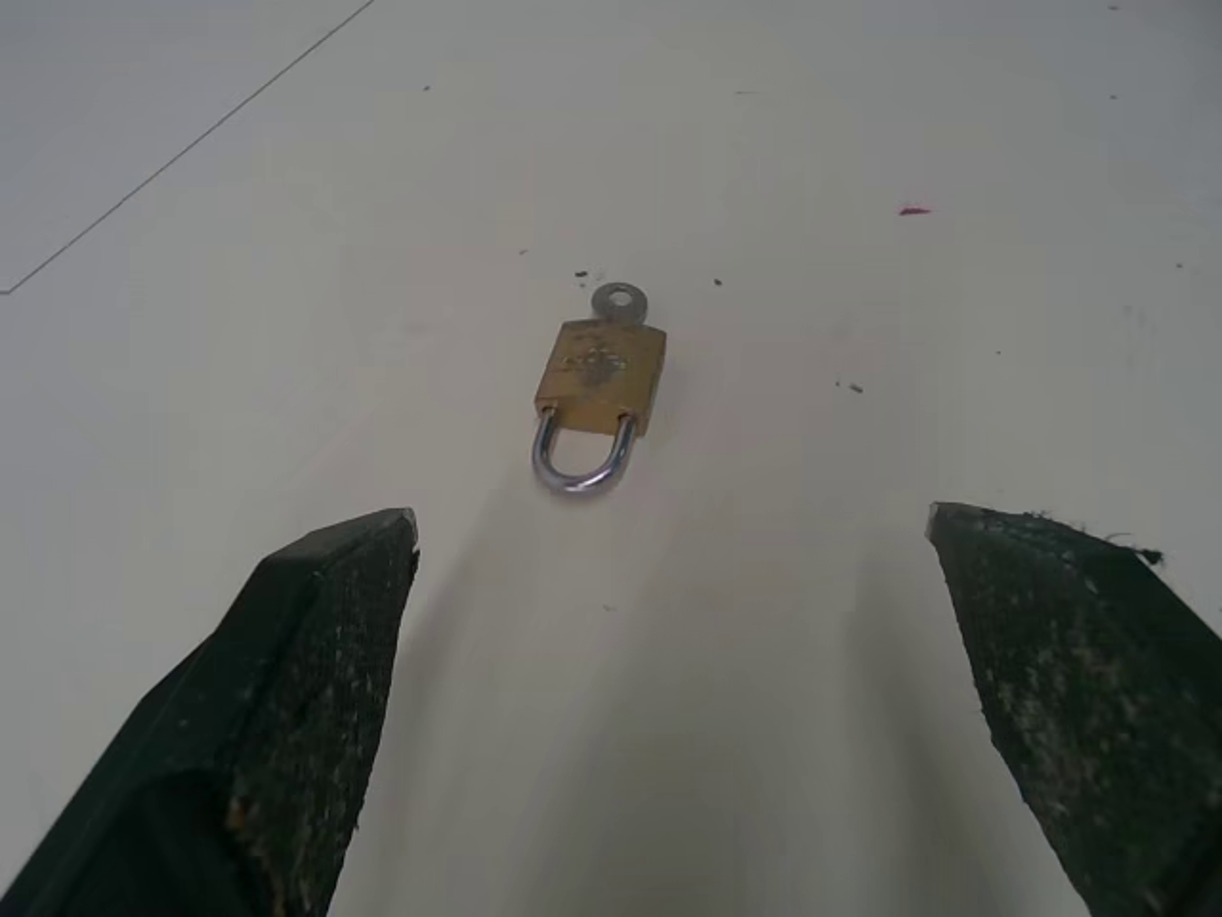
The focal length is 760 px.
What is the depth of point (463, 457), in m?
0.158
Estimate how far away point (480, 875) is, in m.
0.111
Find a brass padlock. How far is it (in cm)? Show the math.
Location: (604, 363)
Edge pixels: (544, 376), (651, 402)
Size in the image = √((651 − 544)² + (402 − 376)²) = 110 px
True size ≈ 2.3 cm
Depth = focal length × true size ÷ size in the image = 760 × 2.3 ÷ 110 = 15.9 cm
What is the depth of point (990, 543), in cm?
8.7
